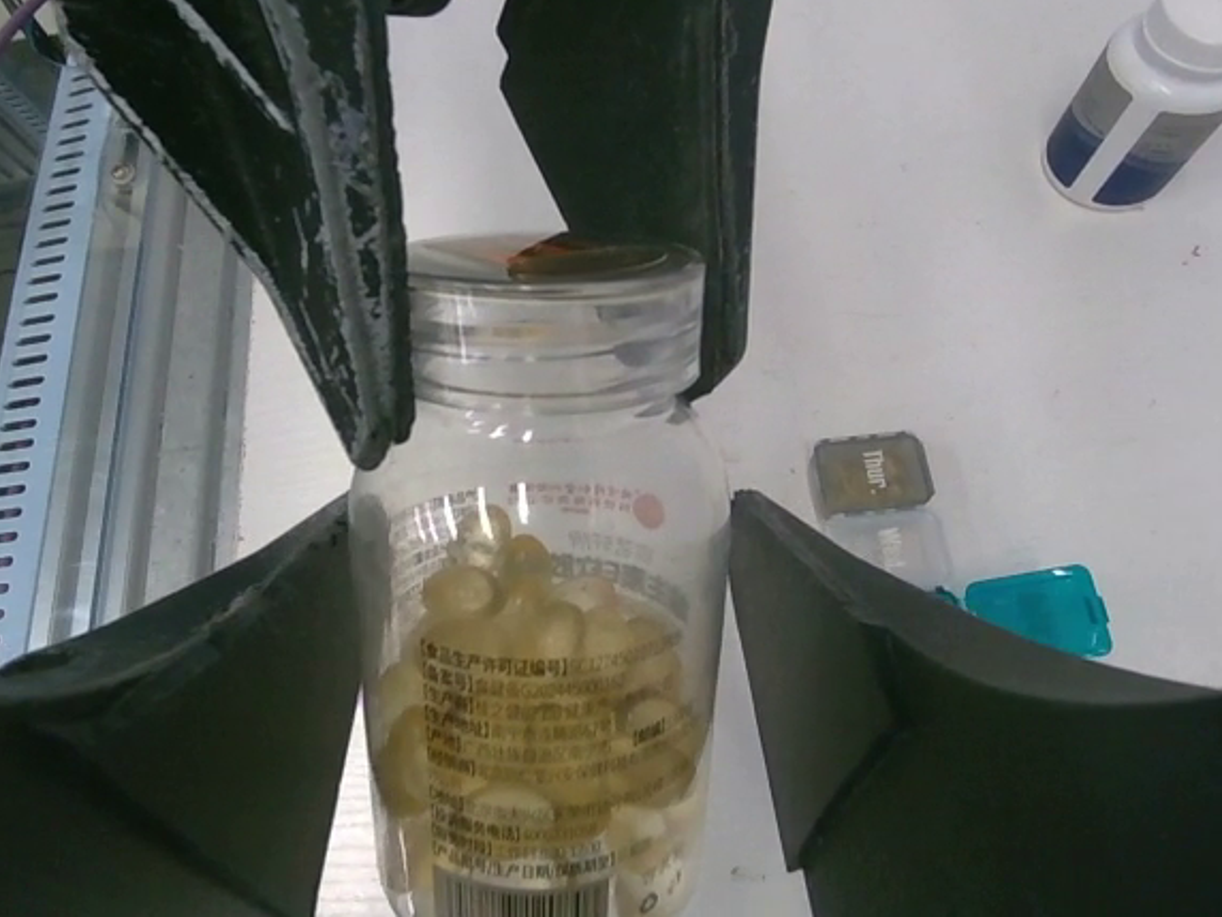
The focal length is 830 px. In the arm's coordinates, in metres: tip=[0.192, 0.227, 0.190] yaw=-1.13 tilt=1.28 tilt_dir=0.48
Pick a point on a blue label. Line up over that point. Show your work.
Blue label: at (1158, 154)
Spot straight below the gripper: (554, 508)
Gap right in the picture ≈ 0.216 m
Gap up in the picture ≈ 0.174 m
Picture right, in the arm's axes = (cos(yaw), sin(yaw)) = (cos(-1.13), sin(-1.13)) = (0.427, -0.904)
Picture up, in the arm's axes = (-sin(yaw), cos(yaw)) = (0.904, 0.427)
Move = gap right × picture right + gap up × picture up = 0.216 × (0.427, -0.904) + 0.174 × (0.904, 0.427) = (0.250, -0.121) m
New position = tip + move = (0.192, 0.227) + (0.250, -0.121) = (0.442, 0.106) m
Length of the move = √(0.250² + (-0.121)²) = 0.278 m
Lined up to begin with (within 0.02 m)? 0.278 ≥ 0.02, so no
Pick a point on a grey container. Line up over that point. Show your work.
Grey container: at (872, 469)
Spot straight below the gripper: (554, 508)
Gap right in the picture ≈ 0.096 m
Gap up in the picture ≈ 0.055 m
Picture right, in the arm's axes = (cos(yaw), sin(yaw)) = (cos(-1.13), sin(-1.13)) = (0.427, -0.904)
Picture up, in the arm's axes = (-sin(yaw), cos(yaw)) = (0.904, 0.427)
Move = gap right × picture right + gap up × picture up = 0.096 × (0.427, -0.904) + 0.055 × (0.904, 0.427) = (0.091, -0.063) m
New position = tip + move = (0.192, 0.227) + (0.091, -0.063) = (0.283, 0.164) m
Length of the move = √(0.091² + (-0.063)²) = 0.111 m
Lined up to begin with (within 0.02 m)? 0.111 ≥ 0.02, so no
